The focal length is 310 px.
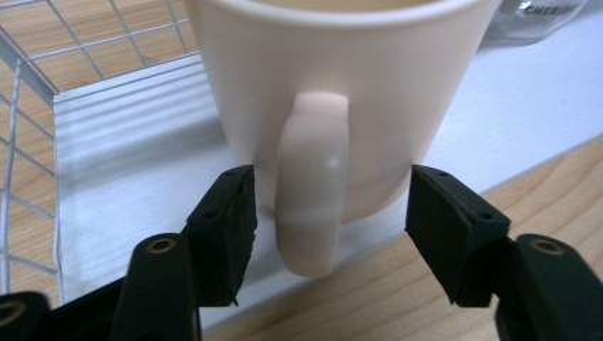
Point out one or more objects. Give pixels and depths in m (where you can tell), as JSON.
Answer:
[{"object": "mug", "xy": [342, 100]}, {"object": "smooth white shelf", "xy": [128, 176], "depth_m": 0.145}]

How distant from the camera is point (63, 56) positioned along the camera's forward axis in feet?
0.703

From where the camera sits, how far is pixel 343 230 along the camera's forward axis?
0.428ft

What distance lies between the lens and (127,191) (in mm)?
141

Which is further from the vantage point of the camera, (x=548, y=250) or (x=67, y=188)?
(x=67, y=188)

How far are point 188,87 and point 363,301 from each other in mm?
145

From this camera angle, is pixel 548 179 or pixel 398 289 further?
pixel 548 179

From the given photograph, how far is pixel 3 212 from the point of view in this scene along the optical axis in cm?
10.9

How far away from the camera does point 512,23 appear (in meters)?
0.177

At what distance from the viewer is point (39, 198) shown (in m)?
0.155

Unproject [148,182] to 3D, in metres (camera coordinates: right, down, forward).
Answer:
(-0.071, 0.005, 0.143)

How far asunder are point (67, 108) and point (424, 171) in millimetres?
188

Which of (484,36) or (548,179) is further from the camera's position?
(484,36)

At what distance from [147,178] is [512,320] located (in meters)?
0.144

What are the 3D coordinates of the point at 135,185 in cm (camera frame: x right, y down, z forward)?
(-7.7, 0.7, 14.3)

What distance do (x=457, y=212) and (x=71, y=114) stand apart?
7.59 inches

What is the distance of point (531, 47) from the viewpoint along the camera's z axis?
0.620 feet

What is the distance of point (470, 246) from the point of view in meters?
0.067
